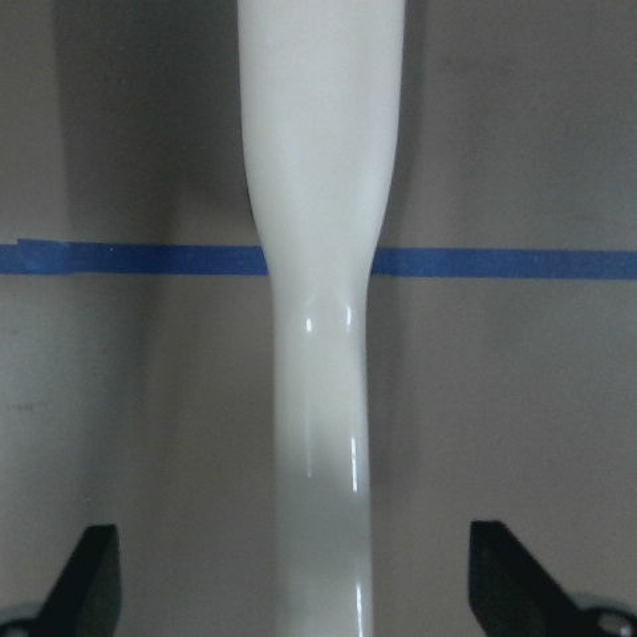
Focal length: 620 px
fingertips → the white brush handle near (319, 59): 12 cm
